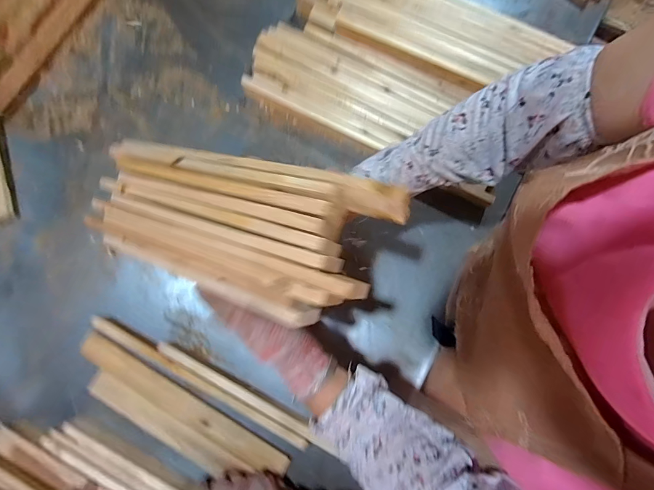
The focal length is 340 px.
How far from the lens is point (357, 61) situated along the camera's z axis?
0.64m

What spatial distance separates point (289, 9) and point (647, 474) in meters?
0.83

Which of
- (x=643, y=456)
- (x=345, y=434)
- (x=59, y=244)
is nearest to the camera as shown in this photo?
(x=643, y=456)

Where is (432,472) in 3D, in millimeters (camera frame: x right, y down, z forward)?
(99, 213, 322)

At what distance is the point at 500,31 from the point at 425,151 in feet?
1.26

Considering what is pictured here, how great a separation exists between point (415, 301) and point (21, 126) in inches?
31.26

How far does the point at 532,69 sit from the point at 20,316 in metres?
0.81

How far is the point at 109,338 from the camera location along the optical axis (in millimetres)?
567

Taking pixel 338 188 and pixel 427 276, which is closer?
pixel 338 188

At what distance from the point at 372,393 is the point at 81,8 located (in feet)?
2.99

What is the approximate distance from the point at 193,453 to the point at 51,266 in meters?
0.42

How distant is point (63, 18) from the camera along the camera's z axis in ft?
2.27

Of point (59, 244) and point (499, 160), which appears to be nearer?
point (499, 160)

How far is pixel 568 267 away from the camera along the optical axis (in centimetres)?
20.1

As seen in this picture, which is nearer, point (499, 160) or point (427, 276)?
point (499, 160)

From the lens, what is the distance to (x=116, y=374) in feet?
1.83

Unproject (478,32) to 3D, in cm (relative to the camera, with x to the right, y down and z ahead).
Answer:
(26.6, -37.1, 60.2)

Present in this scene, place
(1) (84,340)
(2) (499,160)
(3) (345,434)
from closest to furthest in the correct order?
1. (3) (345,434)
2. (2) (499,160)
3. (1) (84,340)

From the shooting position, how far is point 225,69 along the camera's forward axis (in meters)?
0.69

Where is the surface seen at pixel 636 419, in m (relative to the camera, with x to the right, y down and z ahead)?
(0.142, 0.080, 0.158)

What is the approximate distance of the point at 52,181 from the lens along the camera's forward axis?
646 millimetres

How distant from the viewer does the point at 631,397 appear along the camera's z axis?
0.16m

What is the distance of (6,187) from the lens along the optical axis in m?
0.62
